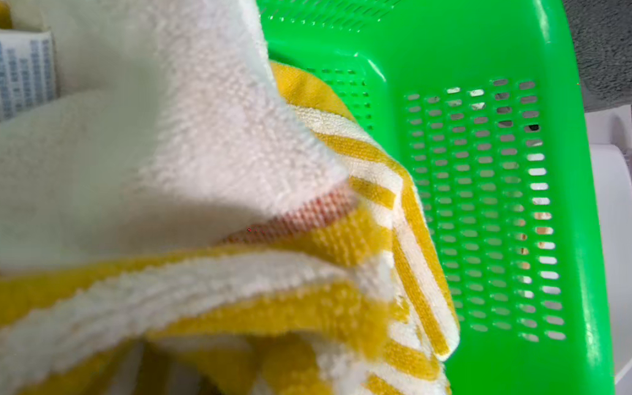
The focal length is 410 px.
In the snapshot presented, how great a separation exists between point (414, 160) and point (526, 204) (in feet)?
0.21

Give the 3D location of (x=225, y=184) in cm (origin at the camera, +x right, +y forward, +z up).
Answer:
(-1.6, 7.1, 0.2)

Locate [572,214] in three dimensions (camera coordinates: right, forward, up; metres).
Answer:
(0.128, 0.237, -0.006)

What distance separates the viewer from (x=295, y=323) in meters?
0.07

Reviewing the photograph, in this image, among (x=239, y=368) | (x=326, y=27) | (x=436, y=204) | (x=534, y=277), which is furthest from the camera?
(x=436, y=204)

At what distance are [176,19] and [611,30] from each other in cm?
29.2

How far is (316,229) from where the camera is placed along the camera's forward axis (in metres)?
0.08

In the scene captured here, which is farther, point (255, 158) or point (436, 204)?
point (436, 204)

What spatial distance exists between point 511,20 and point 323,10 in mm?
99

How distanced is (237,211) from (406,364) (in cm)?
13.2

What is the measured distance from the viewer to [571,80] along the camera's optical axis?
231 mm

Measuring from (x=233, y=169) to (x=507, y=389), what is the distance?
0.24m

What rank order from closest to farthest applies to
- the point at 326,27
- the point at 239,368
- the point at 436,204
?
the point at 239,368, the point at 326,27, the point at 436,204

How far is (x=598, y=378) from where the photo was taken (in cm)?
24.2

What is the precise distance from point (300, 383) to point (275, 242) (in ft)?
0.07

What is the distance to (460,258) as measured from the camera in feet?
0.88

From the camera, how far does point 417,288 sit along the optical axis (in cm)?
24.2

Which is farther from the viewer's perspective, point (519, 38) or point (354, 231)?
point (519, 38)

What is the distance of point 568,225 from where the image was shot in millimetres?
238

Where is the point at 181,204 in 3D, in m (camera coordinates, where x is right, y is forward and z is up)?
(-0.023, 0.069, -0.001)

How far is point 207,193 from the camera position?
7.0cm

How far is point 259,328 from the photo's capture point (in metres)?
0.07

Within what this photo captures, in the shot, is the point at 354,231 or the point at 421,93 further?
the point at 421,93
